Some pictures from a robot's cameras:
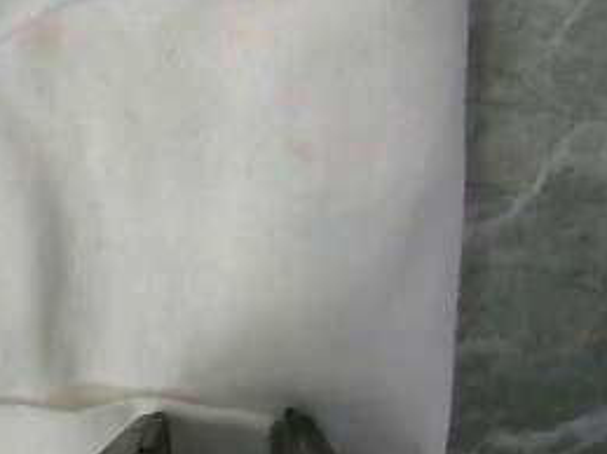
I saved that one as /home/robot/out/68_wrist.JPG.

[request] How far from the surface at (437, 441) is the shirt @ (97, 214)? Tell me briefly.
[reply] Just about 2.4 inches.
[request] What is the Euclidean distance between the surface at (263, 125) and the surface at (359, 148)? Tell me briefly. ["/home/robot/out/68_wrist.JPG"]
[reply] Around 0.5 inches.
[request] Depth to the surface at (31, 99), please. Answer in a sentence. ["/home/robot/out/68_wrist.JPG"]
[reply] The surface at (31, 99) sits about 5.2 inches away.
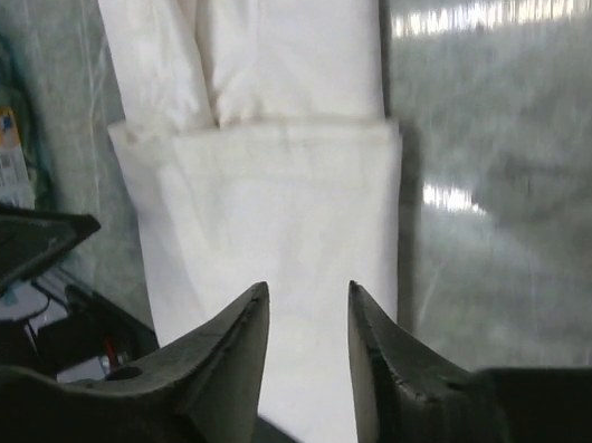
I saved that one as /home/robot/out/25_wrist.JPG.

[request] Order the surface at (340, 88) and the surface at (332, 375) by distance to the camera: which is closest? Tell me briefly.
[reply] The surface at (340, 88), I think.
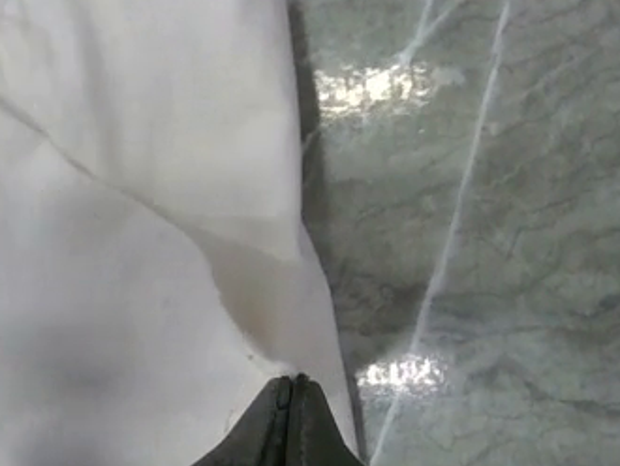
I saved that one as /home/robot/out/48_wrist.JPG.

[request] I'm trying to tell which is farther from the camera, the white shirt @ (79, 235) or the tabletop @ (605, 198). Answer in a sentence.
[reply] The white shirt is further away.
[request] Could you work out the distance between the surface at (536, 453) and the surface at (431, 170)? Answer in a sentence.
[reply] That's roughly 3.4 inches.
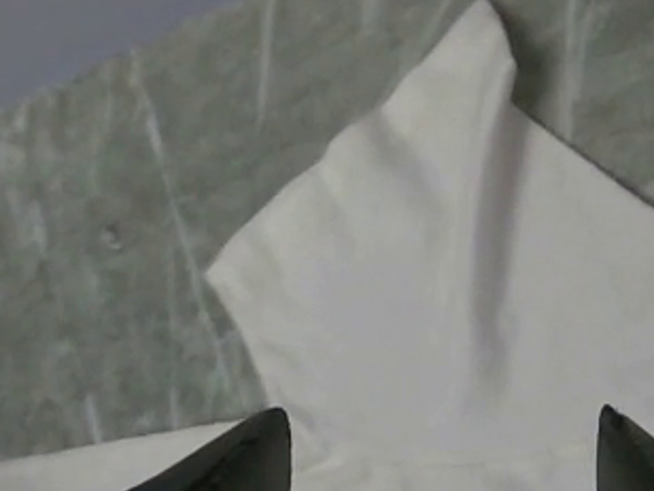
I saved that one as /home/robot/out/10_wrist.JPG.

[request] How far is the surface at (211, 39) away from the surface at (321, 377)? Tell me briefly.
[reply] Close to 6.6 inches.
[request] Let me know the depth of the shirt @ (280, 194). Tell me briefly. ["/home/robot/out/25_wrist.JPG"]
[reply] About 9.7 inches from the camera.
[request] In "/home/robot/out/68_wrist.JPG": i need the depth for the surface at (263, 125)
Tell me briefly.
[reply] Roughly 4.8 inches.
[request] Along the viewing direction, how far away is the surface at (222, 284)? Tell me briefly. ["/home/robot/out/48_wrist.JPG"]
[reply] About 8.9 inches.
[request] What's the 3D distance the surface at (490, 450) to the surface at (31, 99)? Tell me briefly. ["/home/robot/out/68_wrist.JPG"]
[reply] About 3.4 inches apart.
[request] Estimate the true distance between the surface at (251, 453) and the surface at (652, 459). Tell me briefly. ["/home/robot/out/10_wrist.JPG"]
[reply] Around 2.3 inches, point to point.
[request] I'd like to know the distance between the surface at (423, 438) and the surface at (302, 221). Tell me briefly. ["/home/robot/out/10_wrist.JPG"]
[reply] Roughly 4.2 inches in a straight line.
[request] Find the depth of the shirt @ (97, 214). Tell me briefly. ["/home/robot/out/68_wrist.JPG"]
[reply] 5.4 inches or so.
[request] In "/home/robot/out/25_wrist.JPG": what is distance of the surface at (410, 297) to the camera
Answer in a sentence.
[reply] The surface at (410, 297) sits about 8.2 inches away.
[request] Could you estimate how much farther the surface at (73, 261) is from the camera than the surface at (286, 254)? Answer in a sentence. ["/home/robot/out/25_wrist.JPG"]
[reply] The gap is 13.8 inches.
